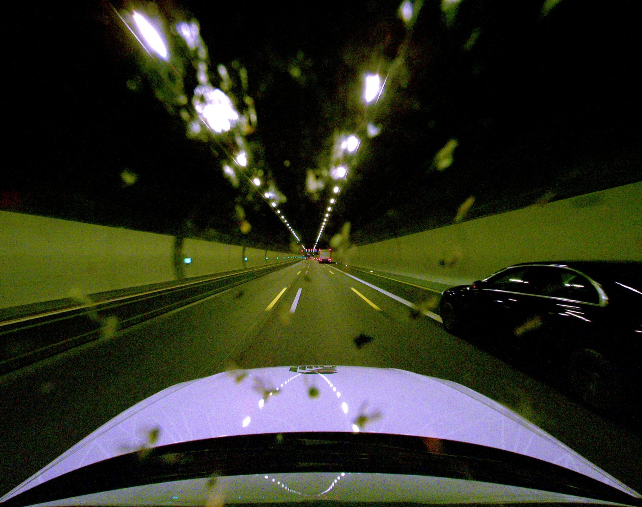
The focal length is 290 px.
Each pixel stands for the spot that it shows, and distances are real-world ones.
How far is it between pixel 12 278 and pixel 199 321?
23.6 ft

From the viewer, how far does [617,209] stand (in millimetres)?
6989

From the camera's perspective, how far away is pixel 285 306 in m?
9.05

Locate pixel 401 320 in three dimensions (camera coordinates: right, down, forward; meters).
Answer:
(1.89, 1.57, 6.90)

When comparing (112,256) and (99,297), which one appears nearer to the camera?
(99,297)

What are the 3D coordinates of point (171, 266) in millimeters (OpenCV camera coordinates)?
(-10209, 859, 19380)

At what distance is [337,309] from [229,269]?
26.6 m

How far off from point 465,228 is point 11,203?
16.9 meters

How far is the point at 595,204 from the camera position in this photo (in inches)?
292

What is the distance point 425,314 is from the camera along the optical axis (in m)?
7.62

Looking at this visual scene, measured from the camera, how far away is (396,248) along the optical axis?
24.7 m

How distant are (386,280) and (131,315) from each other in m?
14.4

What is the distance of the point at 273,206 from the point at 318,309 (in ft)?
88.9

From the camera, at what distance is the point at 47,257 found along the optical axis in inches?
400

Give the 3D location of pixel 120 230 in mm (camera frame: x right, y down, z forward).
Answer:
(-9946, -1137, 13939)

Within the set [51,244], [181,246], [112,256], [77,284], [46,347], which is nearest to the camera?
[46,347]

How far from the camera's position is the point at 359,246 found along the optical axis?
1664 inches

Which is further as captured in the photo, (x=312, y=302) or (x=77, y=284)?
(x=77, y=284)

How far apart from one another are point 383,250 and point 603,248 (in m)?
21.9

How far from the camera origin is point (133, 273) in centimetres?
1503

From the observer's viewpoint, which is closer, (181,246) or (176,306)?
(176,306)

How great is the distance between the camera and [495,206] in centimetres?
1105

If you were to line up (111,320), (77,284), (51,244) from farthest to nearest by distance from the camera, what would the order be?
(77,284), (51,244), (111,320)
